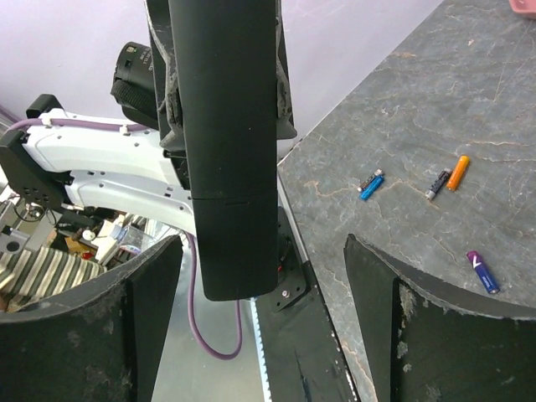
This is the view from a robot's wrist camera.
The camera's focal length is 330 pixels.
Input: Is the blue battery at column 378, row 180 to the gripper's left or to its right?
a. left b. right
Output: b
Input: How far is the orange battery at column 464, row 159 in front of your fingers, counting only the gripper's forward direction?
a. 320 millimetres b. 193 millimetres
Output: b
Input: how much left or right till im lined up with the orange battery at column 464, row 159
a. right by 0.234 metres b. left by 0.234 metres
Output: a
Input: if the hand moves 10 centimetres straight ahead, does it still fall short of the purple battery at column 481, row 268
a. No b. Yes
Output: a
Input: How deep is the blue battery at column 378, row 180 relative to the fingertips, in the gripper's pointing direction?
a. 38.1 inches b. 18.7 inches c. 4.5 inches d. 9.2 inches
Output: d
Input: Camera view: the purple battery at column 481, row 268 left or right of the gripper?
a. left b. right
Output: b
